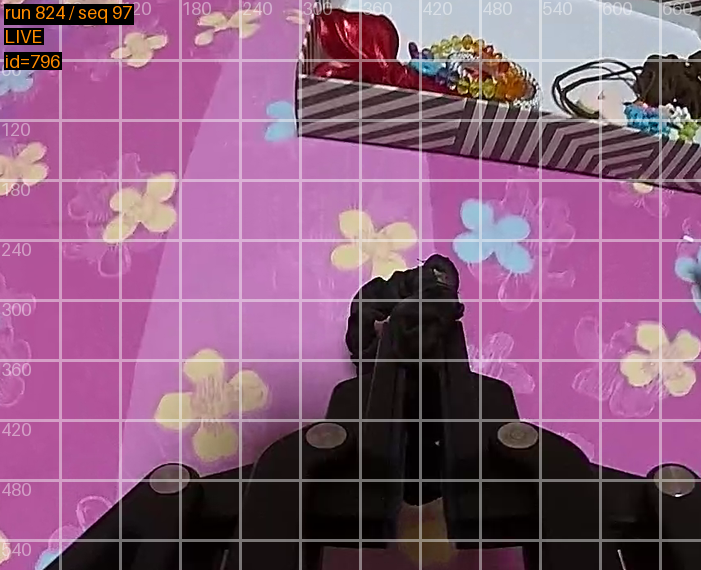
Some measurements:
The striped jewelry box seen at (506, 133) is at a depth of 21.7 centimetres.
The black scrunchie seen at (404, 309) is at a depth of 11.5 centimetres.
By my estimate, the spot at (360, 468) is 7.9 centimetres from the camera.
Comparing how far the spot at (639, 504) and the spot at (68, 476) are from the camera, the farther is the spot at (68, 476).
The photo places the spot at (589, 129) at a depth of 20.7 centimetres.
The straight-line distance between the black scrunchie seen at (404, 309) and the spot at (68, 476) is 13.9 centimetres.
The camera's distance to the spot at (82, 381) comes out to 17.3 centimetres.
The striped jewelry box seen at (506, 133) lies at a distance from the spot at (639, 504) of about 18.8 centimetres.
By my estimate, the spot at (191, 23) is 28.9 centimetres from the camera.
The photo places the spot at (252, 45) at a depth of 27.8 centimetres.
